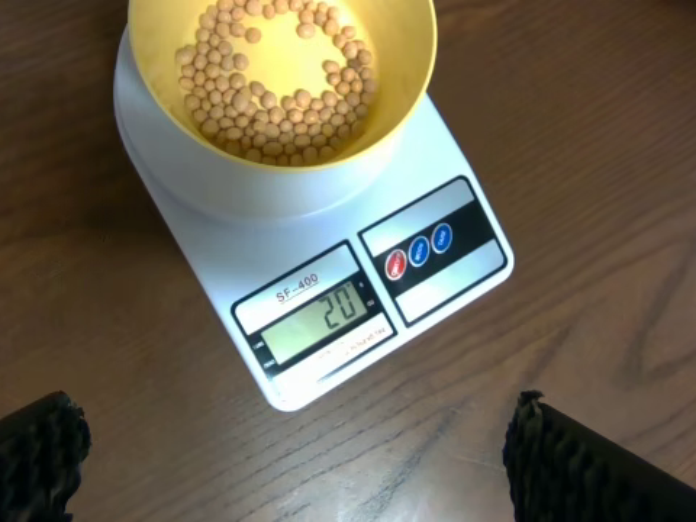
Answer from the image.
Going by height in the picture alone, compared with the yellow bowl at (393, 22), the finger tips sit lower.
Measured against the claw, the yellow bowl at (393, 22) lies right.
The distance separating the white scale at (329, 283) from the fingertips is 14.2 centimetres.
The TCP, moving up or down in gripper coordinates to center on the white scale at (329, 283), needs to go 4.1 centimetres down.
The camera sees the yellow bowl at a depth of 20.8 centimetres.
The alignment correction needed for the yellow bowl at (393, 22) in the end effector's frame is 4.1 centimetres right and 7.6 centimetres up.
